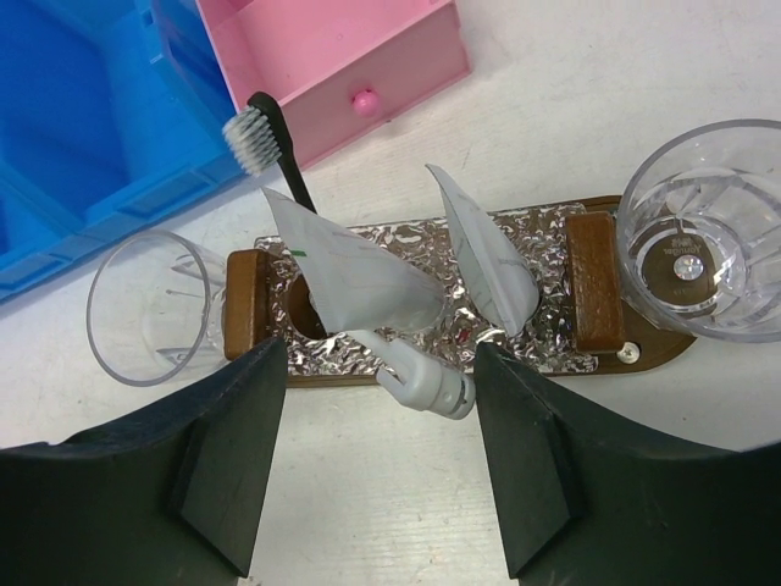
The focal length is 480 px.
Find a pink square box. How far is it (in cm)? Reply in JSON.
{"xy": [345, 64], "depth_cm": 28.6}
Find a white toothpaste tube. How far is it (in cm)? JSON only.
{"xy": [364, 287], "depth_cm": 15.2}
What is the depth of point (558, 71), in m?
0.32
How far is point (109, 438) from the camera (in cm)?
7.2
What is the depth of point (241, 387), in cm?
10.5
